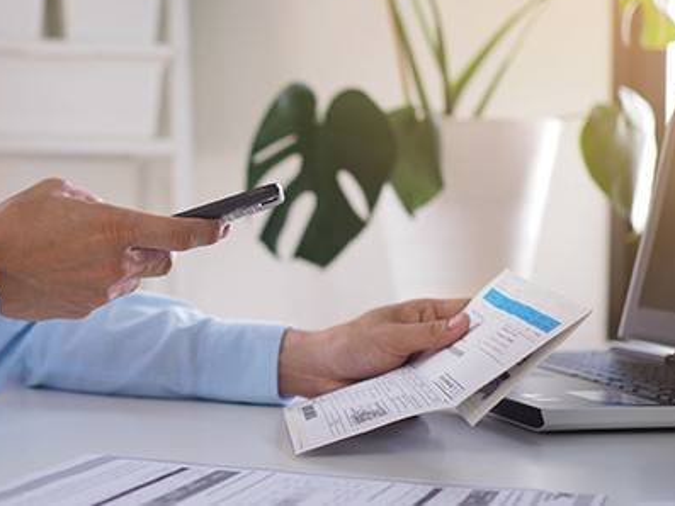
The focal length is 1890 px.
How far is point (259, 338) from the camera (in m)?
1.663
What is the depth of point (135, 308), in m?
1.737
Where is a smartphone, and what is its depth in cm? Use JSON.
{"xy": [238, 204], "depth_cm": 136.5}
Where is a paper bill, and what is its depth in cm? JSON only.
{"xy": [448, 371], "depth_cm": 143.8}
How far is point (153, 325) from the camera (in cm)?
170.8
